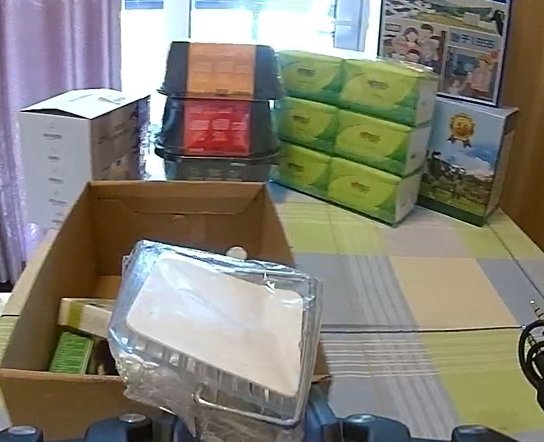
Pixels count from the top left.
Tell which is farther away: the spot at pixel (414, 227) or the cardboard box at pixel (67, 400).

the spot at pixel (414, 227)

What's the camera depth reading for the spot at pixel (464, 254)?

746 millimeters

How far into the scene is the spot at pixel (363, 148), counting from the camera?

804 millimeters

